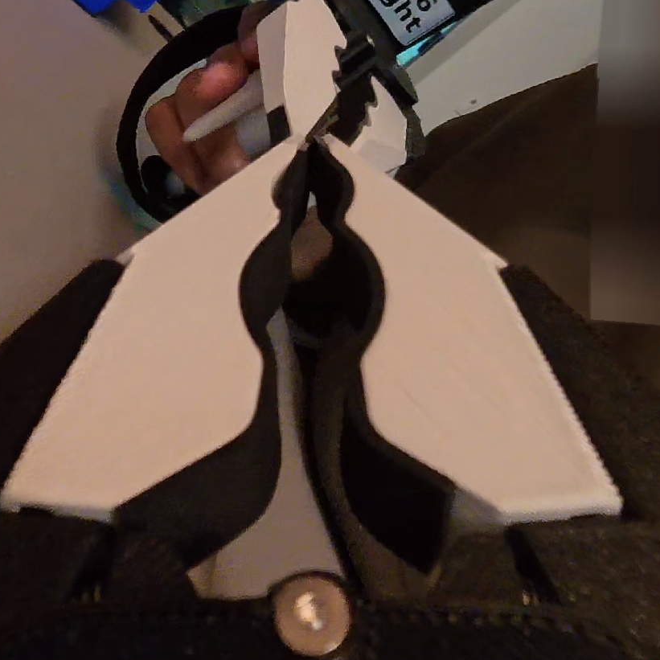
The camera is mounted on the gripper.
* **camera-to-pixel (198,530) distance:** 7cm
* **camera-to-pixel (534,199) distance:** 33cm
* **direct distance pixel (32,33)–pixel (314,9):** 20cm
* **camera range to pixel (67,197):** 26cm
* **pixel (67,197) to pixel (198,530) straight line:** 22cm
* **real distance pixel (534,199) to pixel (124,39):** 31cm
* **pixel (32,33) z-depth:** 32cm
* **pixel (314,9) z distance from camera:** 20cm
